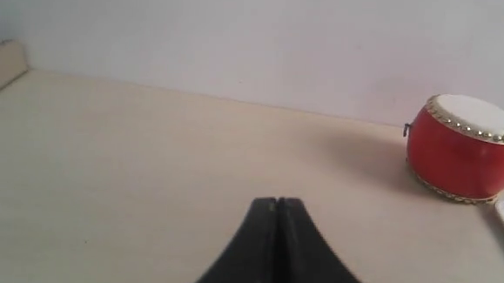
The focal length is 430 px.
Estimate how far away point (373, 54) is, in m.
0.661
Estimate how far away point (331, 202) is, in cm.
49.7
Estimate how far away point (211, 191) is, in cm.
47.8
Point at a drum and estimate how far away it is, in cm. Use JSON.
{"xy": [466, 147], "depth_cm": 50.9}
